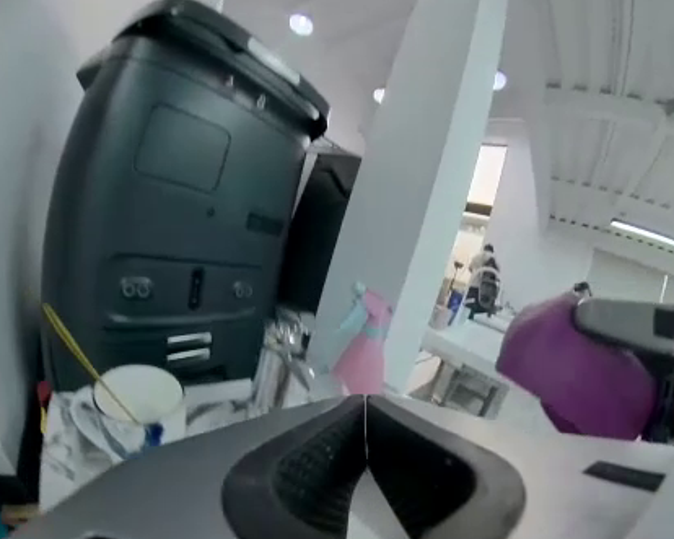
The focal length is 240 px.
What's the z-distance of the surface at (376, 256) from the camera, in mm? Approx. 567 millimeters
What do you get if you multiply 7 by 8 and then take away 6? 50
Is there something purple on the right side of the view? Yes, a large purple object is on the right.
What is the depth value of the surface at (542, 292), in mm? Approx. 3943 millimeters
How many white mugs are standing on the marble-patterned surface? One
Estimate depth: the surface at (559, 214). Give it in mm. Approx. 3615 millimeters
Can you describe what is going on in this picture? A gripper with dark, ridged fingers points into a bright, white-walled indoor space. A big dark machine or case stands on the left near a white cup, with a pale pillar and a small pink and light blue item in the middle. On the right there is a purple object, and a more distant area with tables and what looks like a person.
Could you figure out which of the spot near (181, 220) and the surface at (264, 223) is farther away? The surface at (264, 223)
